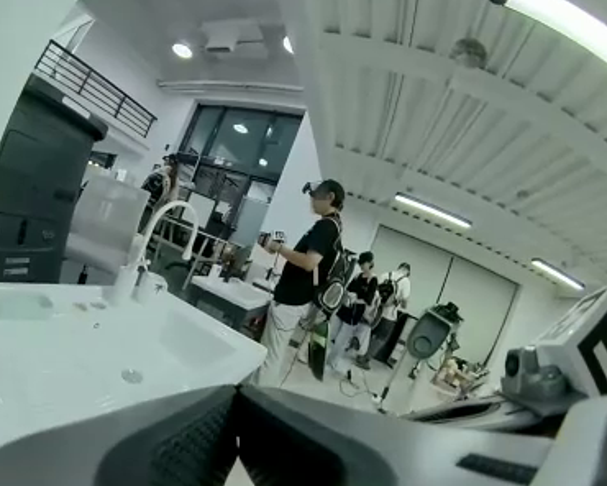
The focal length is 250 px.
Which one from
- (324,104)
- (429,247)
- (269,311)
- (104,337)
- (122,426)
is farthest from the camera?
(429,247)

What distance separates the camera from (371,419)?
74 millimetres

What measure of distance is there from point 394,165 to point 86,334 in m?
3.880

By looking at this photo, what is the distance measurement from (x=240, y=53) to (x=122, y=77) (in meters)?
2.991

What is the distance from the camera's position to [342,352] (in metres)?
3.298

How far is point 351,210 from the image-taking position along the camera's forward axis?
547.2 cm

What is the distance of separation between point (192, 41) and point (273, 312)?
6124 millimetres

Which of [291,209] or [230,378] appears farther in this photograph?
[291,209]

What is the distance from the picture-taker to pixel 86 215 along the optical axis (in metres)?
1.214

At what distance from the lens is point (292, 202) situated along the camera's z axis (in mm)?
5378

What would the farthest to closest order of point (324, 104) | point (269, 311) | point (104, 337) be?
point (324, 104), point (269, 311), point (104, 337)

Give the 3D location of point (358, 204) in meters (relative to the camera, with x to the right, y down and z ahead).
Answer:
(1.188, -0.827, 5.485)

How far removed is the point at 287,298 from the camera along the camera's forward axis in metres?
1.525

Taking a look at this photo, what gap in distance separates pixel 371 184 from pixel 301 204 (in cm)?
151.2

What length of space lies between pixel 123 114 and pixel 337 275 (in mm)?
6853

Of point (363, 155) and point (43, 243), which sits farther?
point (363, 155)

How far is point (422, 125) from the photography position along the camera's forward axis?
2.546 metres

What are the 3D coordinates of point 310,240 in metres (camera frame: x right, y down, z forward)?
(0.046, -0.015, 1.538)

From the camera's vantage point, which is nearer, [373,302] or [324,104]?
[324,104]

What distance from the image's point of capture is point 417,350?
213.9 cm

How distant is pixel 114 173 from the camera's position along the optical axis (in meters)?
5.216

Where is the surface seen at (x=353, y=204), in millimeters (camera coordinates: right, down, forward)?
(1084, -828, 5492)

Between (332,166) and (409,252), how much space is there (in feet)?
8.226
